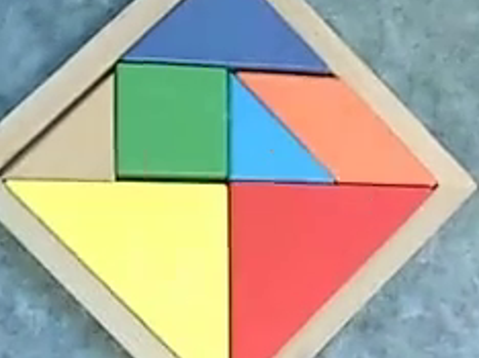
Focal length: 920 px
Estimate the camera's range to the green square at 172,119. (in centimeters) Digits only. 29.1
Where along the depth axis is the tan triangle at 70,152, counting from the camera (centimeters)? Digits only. 29.0
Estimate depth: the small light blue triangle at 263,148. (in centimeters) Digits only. 29.5
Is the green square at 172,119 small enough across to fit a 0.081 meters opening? yes
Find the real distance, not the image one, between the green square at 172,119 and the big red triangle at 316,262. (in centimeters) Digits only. 6.4
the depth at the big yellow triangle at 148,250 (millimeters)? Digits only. 287
